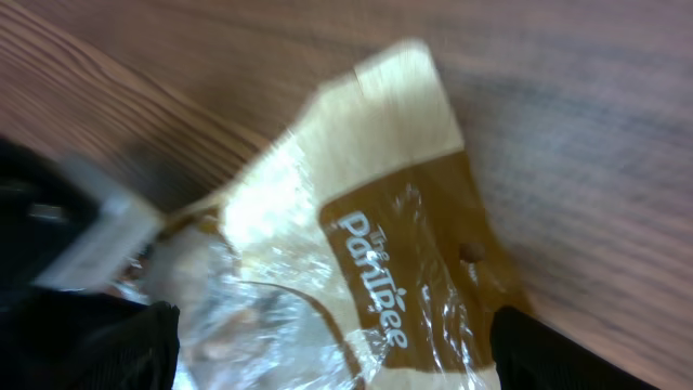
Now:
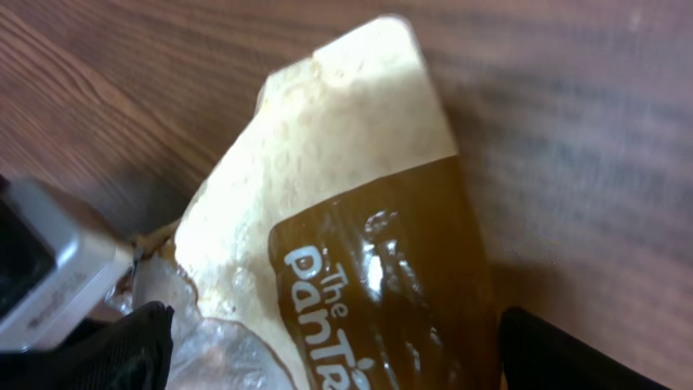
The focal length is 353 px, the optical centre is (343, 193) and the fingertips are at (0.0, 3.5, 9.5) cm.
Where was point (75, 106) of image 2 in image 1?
[82, 87]
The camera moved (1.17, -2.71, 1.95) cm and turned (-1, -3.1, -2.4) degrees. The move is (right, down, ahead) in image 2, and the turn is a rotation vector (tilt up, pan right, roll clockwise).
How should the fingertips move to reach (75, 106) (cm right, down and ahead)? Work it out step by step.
Same point in image 1: (82, 87)
Lens distortion: small
Corrected for the turn = (82, 87) rotated by (1, 3.1, 2.4) degrees = (114, 74)
Shift in x = 114 − 75 = 39 px
Pixels from centre = 114 − 343 = -229 px
Depth = (focal length × move right − pixels from centre × move ahead) ÷ shift = (353 × 1.17 − (-229) × 1.95) ÷ 39 = (413.01 − (-446.55)) ÷ 39 = 859.56 ÷ 39 = 22.0 cm
Right of the camera ≈ -16.9 cm
Down from the camera ≈ -5.5 cm
From the fingertips = (right, down, depth) − fingertips = (-16.9, -5.5, 22.0) − (0.0, 3.5, 9.5) = (-16.9, -9.0, 12.5) cm
Would closing now pinch that exact spot? no
